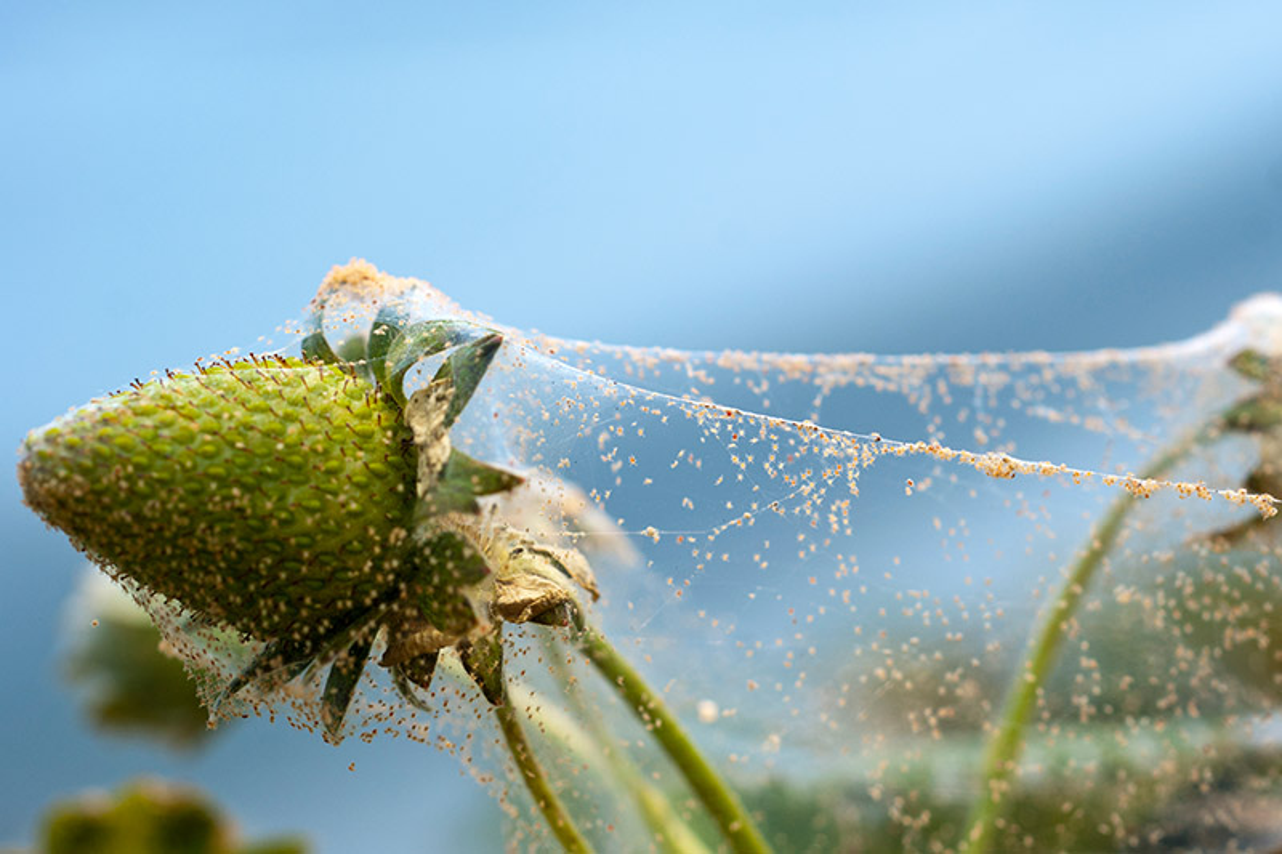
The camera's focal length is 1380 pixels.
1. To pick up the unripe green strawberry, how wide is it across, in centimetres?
1.5 centimeters
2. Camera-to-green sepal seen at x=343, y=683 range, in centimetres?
8.3 centimeters
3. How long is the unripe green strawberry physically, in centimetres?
2.2 centimeters
